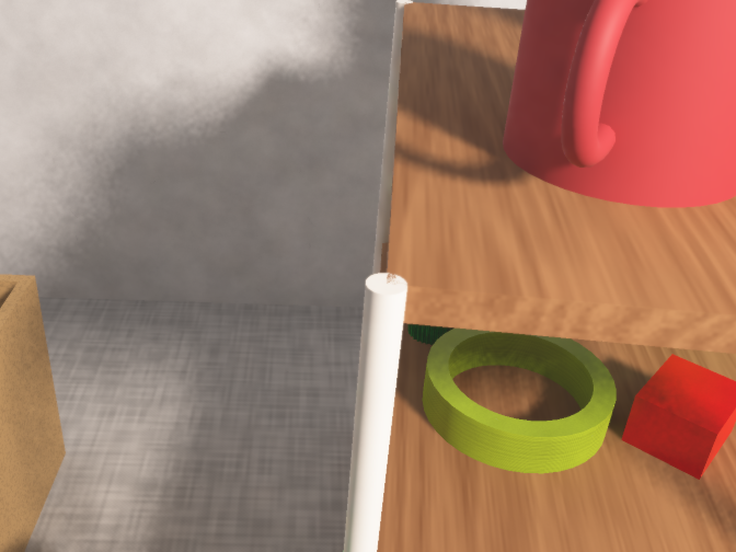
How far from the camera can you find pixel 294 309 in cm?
83.3

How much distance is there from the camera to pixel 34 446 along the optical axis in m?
0.554

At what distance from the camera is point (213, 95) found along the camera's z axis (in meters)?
0.716

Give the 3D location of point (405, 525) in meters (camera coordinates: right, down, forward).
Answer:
(0.017, 0.113, 0.357)

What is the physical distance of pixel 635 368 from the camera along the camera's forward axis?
47.4 cm

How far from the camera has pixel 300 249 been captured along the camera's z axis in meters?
0.805

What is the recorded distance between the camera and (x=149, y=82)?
70.6 centimetres

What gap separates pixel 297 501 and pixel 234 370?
17.2cm

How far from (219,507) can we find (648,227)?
17.53 inches

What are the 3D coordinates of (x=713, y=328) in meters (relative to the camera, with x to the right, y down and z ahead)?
(0.088, 0.013, 0.206)

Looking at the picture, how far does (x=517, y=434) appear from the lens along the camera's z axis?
14.98 inches

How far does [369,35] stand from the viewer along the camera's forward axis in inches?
27.44

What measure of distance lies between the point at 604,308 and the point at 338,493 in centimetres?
45.0

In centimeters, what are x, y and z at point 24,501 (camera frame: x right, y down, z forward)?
(-24.2, 15.9, 53.9)

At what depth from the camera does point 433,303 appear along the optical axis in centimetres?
20.7
